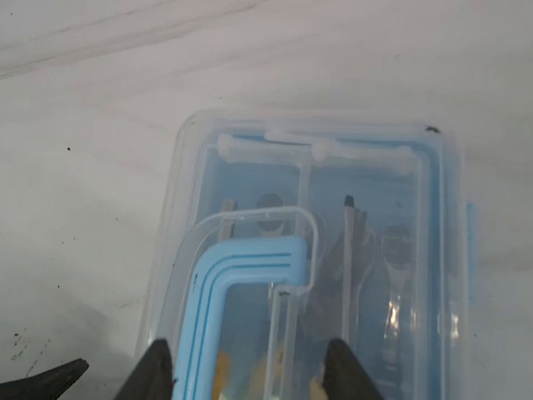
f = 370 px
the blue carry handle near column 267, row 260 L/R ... right
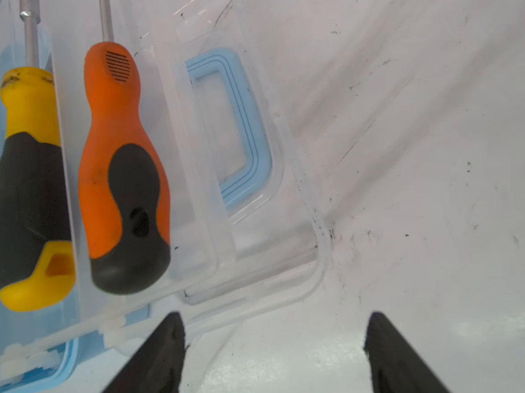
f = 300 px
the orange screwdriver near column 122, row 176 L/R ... left
